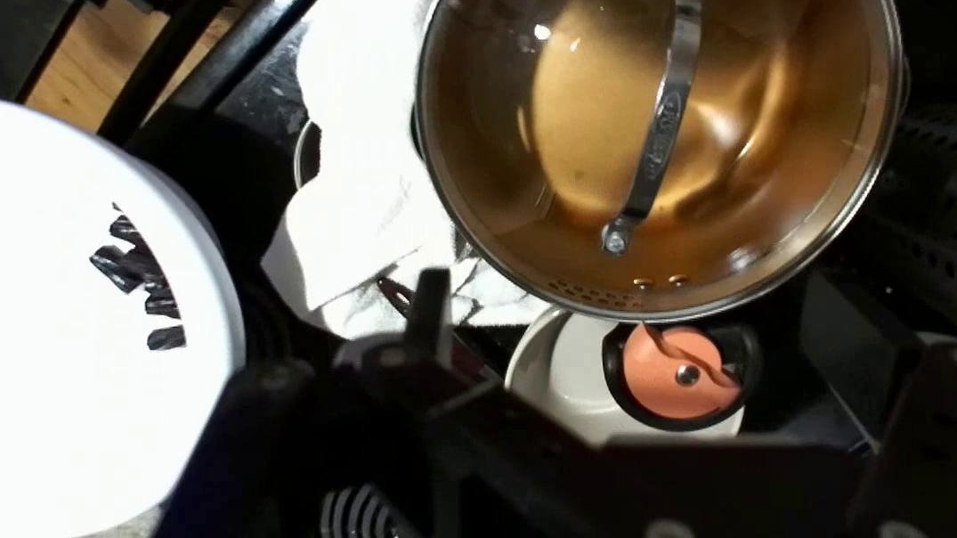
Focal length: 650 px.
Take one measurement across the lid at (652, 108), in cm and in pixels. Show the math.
Actual span: about 22.0 cm
Endpoints: (420, 108), (896, 108)
Span in the image = 896 - 420 = 476 px
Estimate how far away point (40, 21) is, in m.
0.501
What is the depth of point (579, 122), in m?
0.444
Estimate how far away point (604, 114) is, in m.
0.442
